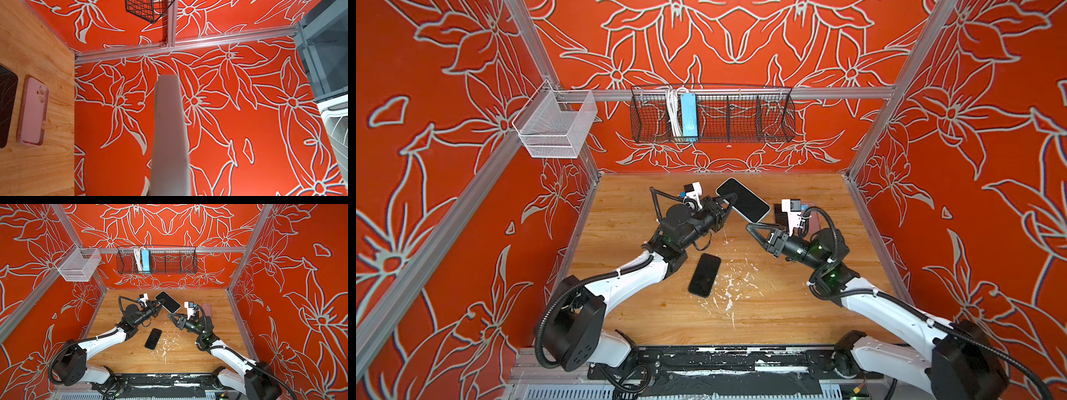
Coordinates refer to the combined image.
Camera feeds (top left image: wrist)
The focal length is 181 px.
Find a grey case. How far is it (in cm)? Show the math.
Location: (32, 115)
Edges: (29, 144), (36, 79)
Size in the image = sqrt((36 - 29)^2 + (144 - 79)^2) = 65 px
True size: about 15.2 cm
Depth = focal length * true size / size in the image = 181 * 15.2 / 65 = 42.3 cm
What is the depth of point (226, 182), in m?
0.66
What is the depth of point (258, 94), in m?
0.73
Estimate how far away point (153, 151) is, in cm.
6.9
